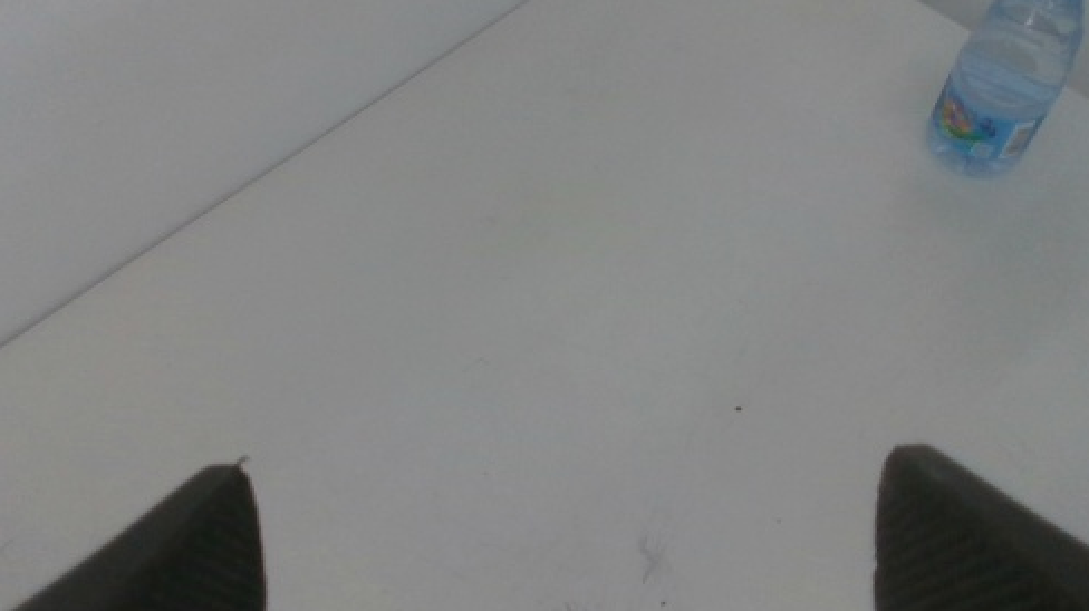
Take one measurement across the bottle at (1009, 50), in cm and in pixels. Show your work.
Actual span ≈ 5.8 cm
Edge pixels: (976, 30), (1064, 83)
Span in the image = √((1064 - 976)² + (83 - 30)²) = 103 px
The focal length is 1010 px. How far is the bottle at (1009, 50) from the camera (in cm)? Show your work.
Depth = focal length · actual span / span in the image = 1010 · 5.8 / 103 = 56.9 cm
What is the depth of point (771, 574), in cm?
53.6
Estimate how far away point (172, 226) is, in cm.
67.2
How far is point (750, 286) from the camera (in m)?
0.64
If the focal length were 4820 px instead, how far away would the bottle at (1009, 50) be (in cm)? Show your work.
Depth = focal length · actual span / span in the image = 4820 · 5.8 / 103 = 271.4 cm
